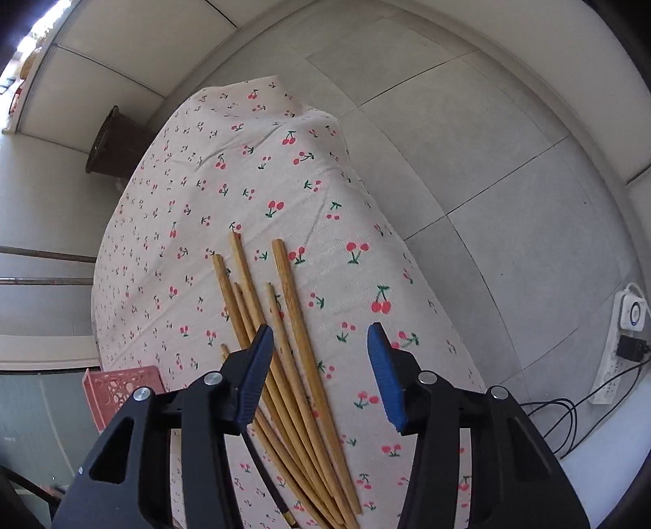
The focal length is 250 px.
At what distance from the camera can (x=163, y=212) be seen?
0.815 ft

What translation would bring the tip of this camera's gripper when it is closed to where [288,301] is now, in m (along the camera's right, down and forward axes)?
(-0.024, -0.014, 0.041)

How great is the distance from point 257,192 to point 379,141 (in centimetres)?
33.5

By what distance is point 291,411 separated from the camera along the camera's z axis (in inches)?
6.44

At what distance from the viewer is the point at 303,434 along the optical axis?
15.9cm

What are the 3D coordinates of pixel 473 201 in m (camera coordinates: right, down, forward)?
(0.254, -0.113, 0.352)

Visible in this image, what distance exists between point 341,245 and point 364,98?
18.15 inches

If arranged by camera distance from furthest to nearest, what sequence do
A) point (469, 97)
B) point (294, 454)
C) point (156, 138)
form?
point (469, 97) → point (156, 138) → point (294, 454)

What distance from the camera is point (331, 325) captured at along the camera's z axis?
161 millimetres

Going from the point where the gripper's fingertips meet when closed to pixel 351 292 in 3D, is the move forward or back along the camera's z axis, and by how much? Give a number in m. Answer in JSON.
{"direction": "forward", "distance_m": 0.028}

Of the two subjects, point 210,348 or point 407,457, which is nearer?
point 407,457

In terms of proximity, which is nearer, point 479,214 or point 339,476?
point 339,476

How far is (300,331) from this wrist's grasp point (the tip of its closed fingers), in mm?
40

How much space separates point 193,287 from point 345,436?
0.187m

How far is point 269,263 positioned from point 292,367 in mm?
78

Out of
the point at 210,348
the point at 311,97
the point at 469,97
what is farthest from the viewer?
the point at 311,97

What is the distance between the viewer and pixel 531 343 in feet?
0.961

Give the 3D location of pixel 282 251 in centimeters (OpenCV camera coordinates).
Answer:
(-2.8, -1.2, 17.7)

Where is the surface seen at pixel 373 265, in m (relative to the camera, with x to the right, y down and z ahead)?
(0.032, -0.003, 0.154)

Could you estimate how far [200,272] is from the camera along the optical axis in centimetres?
21.8

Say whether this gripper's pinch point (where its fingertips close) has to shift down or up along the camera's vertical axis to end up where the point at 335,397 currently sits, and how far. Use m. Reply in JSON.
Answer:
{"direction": "down", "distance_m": 0.051}

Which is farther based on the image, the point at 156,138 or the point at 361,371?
the point at 156,138

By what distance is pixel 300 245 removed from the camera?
0.176 metres

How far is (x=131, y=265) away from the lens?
0.921 ft

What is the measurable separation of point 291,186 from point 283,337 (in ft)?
0.368

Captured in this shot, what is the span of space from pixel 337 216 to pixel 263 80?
25.4cm

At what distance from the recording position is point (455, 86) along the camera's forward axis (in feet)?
1.191
